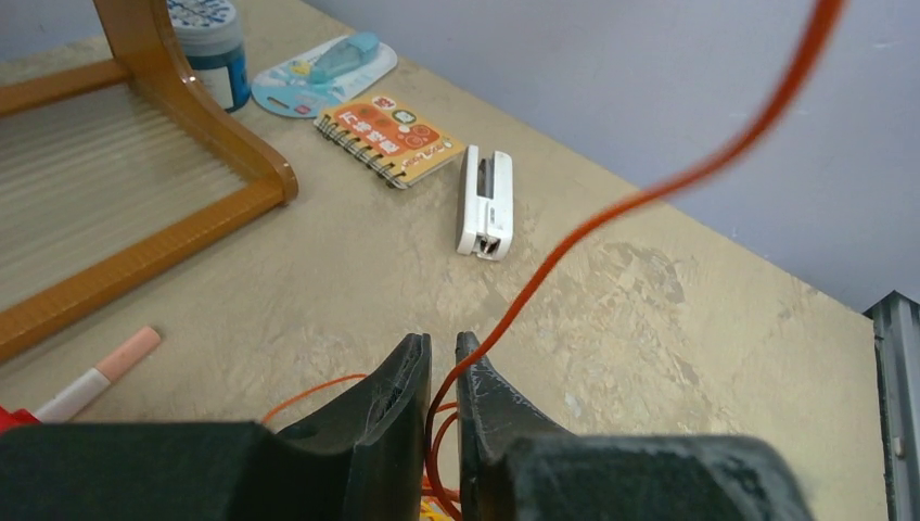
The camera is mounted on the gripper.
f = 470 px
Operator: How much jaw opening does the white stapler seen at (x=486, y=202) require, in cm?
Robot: 3.9 cm
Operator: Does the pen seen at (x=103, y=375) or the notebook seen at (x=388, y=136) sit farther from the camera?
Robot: the notebook
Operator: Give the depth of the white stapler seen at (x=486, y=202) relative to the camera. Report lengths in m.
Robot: 0.347 m
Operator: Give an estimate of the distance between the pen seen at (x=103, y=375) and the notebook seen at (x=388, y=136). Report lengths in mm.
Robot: 257 mm
